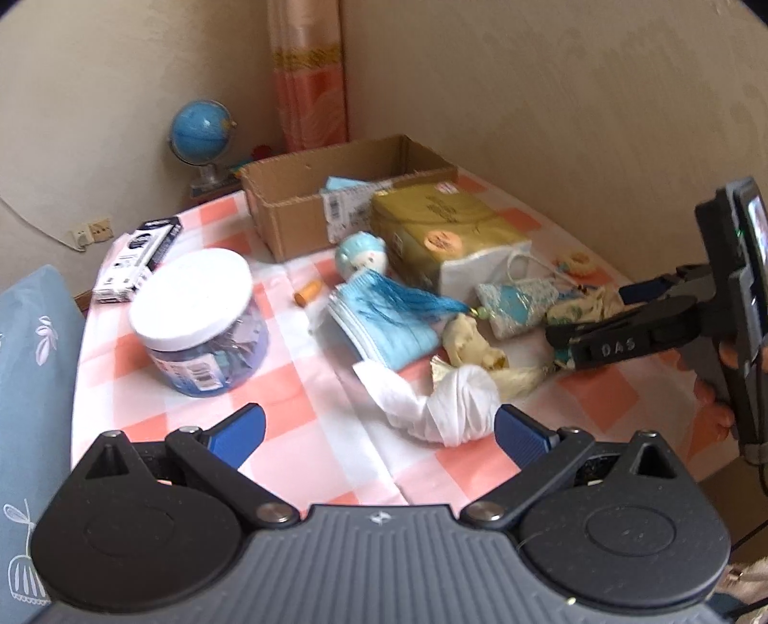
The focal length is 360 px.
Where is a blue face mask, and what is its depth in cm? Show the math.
Pixel: (384, 322)
Edges: (351, 342), (405, 304)
Size in pixels = √((405 − 351)² + (342 − 304)²) = 66 px
True size ≈ 5.1 cm
Depth = focal length × true size ÷ size in pixels = 360 × 5.1 ÷ 66 = 27.8 cm
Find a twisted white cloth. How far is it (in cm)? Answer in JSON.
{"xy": [447, 408], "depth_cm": 20.2}
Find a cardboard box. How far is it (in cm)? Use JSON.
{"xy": [288, 216], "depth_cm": 32.5}
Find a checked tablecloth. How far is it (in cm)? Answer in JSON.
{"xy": [298, 399], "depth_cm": 24.7}
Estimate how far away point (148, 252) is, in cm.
36.6
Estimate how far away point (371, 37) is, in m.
0.607
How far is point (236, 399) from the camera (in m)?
0.248
